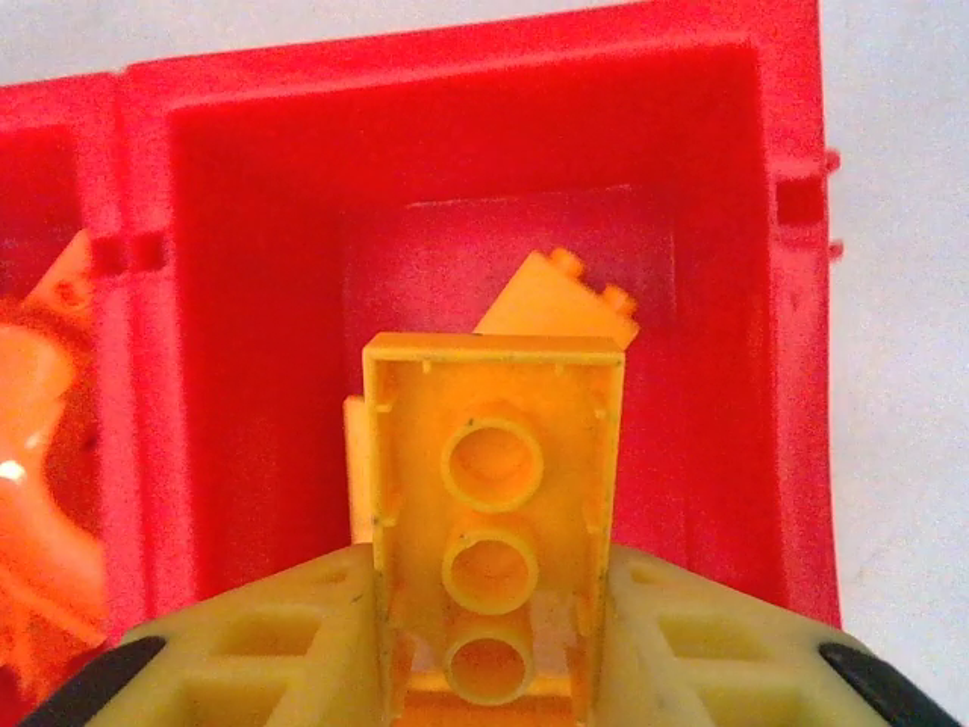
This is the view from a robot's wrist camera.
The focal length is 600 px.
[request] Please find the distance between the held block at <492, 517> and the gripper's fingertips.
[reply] Approximately 1.8 centimeters
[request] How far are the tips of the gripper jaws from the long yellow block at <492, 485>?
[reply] Approximately 2.2 centimeters
